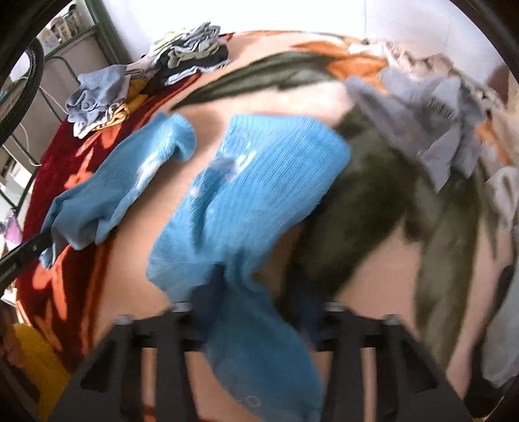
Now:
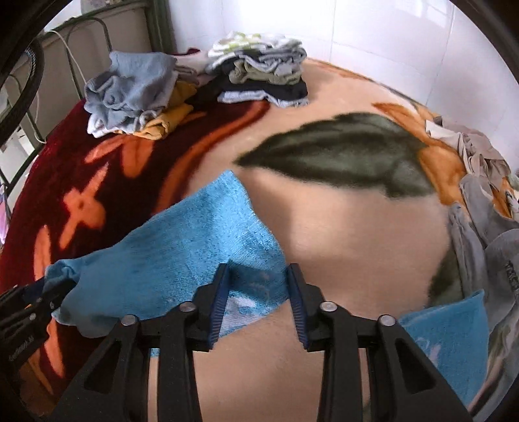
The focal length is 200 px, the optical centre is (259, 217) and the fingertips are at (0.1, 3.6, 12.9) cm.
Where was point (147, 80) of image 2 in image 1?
[108, 85]
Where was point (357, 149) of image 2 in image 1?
[262, 75]
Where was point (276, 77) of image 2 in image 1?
[200, 52]
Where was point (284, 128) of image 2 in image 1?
[207, 81]
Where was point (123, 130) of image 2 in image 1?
[99, 124]
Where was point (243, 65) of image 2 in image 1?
[174, 53]
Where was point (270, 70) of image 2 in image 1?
[194, 49]
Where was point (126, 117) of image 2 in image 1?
[99, 112]
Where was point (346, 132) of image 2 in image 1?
[255, 69]
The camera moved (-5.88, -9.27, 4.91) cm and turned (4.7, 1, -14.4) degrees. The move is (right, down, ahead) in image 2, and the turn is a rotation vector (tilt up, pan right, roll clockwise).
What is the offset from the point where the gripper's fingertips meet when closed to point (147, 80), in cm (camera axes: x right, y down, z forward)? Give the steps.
Same point in image 1: (108, 85)
Lens distortion: too large to triangulate
Depth ≈ 16.5 cm
Right of the camera ≈ -13.1 cm
Down from the camera ≈ -15.9 cm
From the fingertips = (right, down, depth) - fingertips = (-13.1, -15.9, 16.5) - (0.1, 3.6, 12.9) = (-13.2, -19.5, 3.6) cm
Between the fingers? no
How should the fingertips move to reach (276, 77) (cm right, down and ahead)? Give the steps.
Same point in image 1: (200, 52)
Lens distortion: too large to triangulate
Depth ≈ 22.2 cm
Right of the camera ≈ 2.3 cm
Down from the camera ≈ -19.0 cm
From the fingertips = (right, down, depth) - fingertips = (2.3, -19.0, 22.2) - (0.1, 3.6, 12.9) = (2.2, -22.6, 9.3) cm
Between the fingers? no
